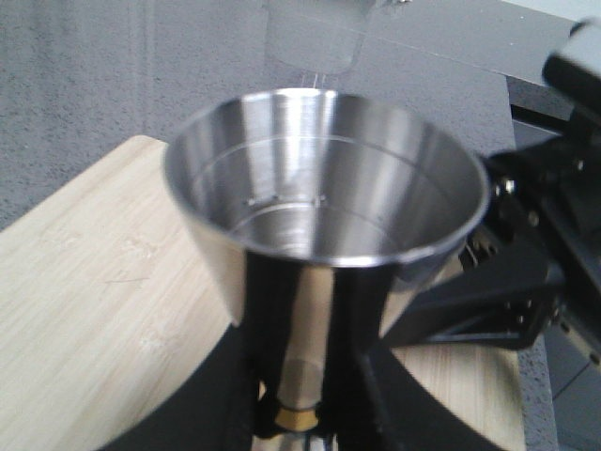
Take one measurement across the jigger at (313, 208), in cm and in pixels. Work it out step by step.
Physical size ≈ 5.9 cm
Edges: (245, 367), (361, 98)
Apparent size = √((361 - 245)² + (367 - 98)²) = 293 px
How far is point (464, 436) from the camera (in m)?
0.06
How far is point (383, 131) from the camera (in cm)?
9.9
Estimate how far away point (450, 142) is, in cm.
8.8
